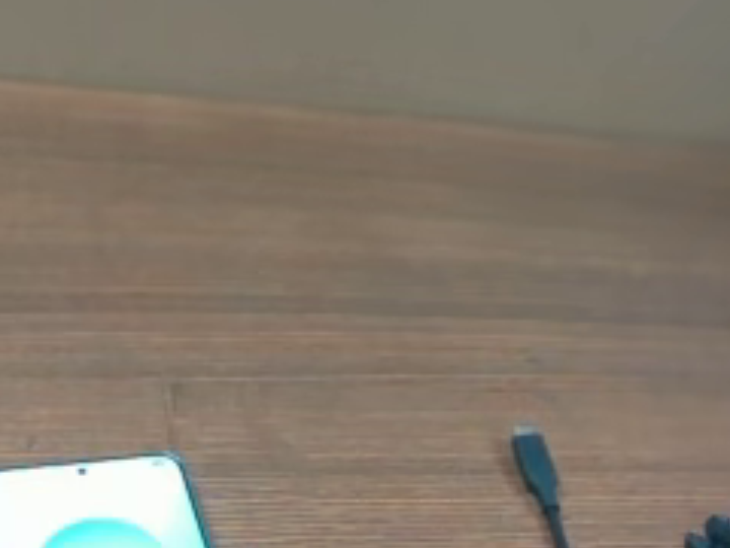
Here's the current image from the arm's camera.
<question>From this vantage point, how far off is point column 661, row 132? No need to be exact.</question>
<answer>It's about 74 centimeters away.</answer>
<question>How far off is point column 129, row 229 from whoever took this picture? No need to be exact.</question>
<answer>Close to 47 centimeters.</answer>
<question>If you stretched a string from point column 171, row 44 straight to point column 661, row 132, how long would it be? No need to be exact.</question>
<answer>roughly 36 centimeters</answer>
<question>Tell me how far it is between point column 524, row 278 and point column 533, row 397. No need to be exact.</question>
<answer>approx 10 centimeters</answer>
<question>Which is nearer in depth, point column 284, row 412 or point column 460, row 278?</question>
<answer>It's point column 284, row 412.</answer>
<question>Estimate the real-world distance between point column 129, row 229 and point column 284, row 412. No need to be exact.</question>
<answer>Estimated: 14 centimeters.</answer>
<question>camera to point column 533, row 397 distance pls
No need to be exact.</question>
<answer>43 centimeters, roughly.</answer>
